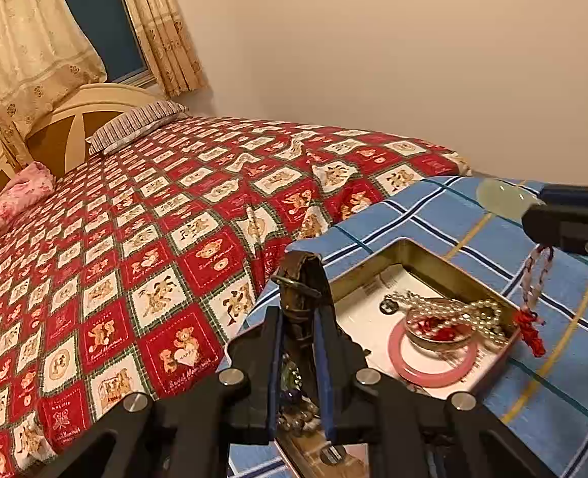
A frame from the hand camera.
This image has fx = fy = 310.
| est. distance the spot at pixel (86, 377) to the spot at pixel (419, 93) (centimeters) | 158 |
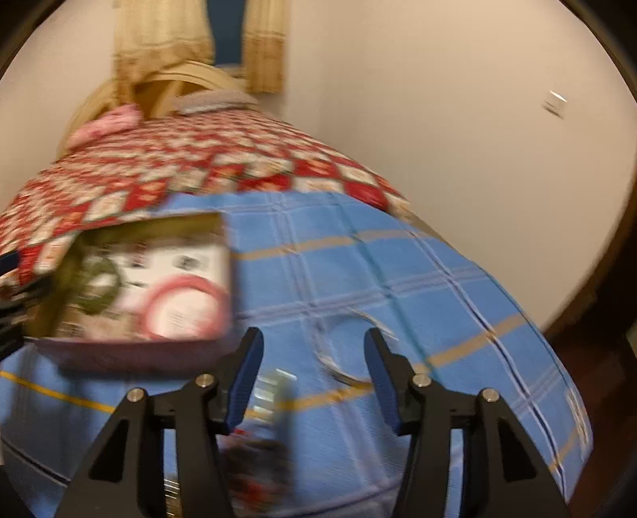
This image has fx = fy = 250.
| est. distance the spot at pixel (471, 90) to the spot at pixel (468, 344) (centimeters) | 126 |
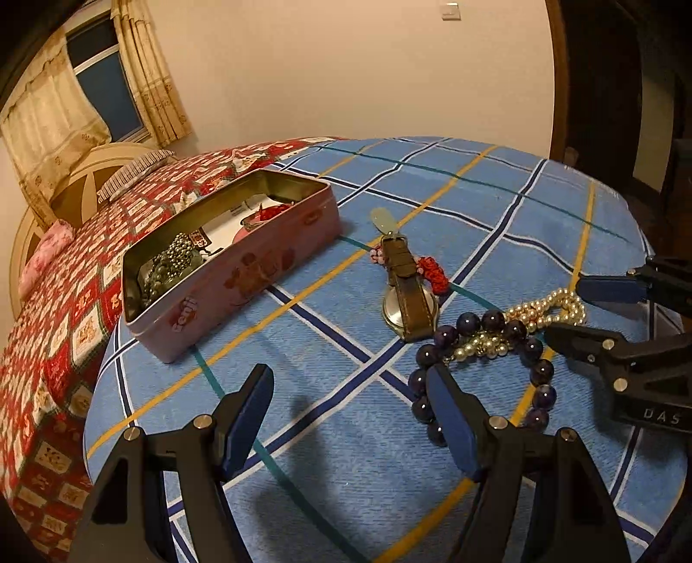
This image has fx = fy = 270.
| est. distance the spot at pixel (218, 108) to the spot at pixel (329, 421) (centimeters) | 267 |
